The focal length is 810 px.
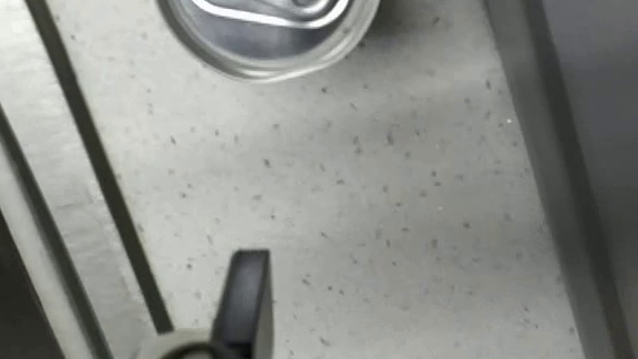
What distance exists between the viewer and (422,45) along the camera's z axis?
293mm

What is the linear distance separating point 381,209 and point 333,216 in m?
0.019

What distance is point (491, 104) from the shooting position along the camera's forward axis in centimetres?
29.8

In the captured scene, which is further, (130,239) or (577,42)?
(130,239)

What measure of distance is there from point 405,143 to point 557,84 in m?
0.059

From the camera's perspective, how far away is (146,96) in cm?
30.4

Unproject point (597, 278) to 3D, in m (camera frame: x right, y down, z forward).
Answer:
(0.110, 0.039, 0.318)

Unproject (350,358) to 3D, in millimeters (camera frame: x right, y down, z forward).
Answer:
(13, 74, 335)

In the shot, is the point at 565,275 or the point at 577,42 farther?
the point at 565,275

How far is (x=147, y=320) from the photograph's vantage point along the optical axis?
332mm

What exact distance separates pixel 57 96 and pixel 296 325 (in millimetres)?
129

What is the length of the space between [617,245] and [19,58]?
9.27 inches

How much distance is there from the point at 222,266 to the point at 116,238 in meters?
0.043

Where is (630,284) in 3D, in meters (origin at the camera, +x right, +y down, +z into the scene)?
(0.123, 0.041, 0.318)

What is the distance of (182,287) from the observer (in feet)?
1.079

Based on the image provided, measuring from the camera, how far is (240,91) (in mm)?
301

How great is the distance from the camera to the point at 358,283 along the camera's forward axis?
1.063 ft

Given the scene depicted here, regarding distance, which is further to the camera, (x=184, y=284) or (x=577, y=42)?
(x=184, y=284)

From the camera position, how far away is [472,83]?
0.296 m

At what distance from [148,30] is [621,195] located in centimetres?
18.7

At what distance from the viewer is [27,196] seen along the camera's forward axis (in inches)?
12.53
